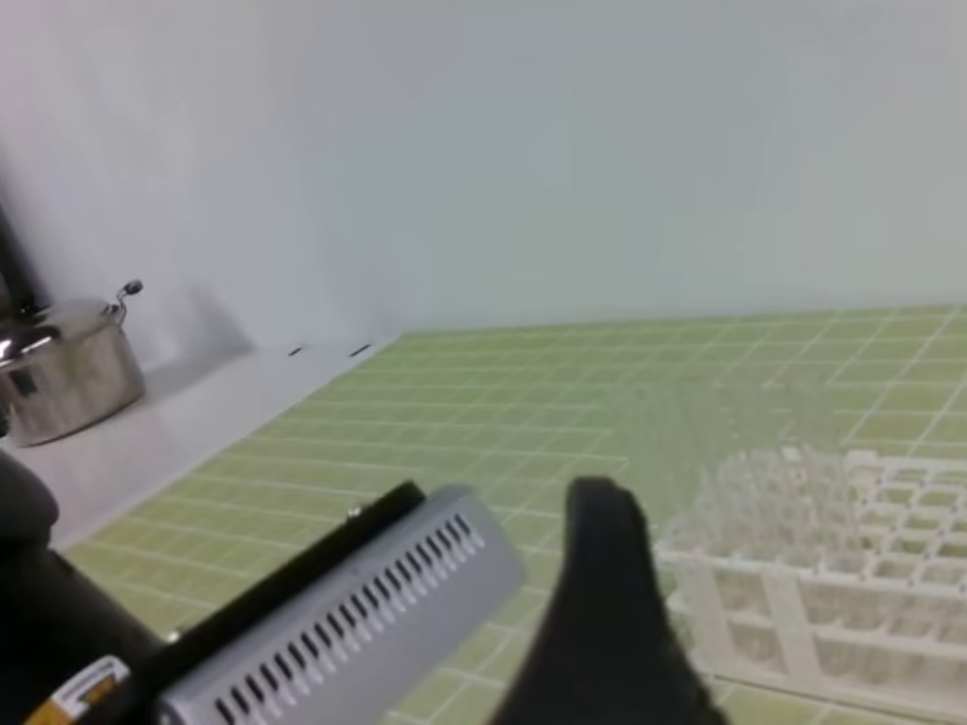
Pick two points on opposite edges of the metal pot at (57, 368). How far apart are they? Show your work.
Real size ≈ 17.9 cm
Opposite edges: (50, 309), (86, 426)
Size in the image = √((86 - 50)² + (426 - 309)²) = 122 px
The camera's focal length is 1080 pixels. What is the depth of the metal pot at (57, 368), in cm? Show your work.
Depth = focal length × real size / size in the image = 1080 × 17.9 / 122 = 158.5 cm
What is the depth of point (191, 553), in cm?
89.0
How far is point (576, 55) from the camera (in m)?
0.97
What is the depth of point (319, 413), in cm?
112.7
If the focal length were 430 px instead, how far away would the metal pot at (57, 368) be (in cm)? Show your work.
Depth = focal length × real size / size in the image = 430 × 17.9 / 122 = 63.1 cm
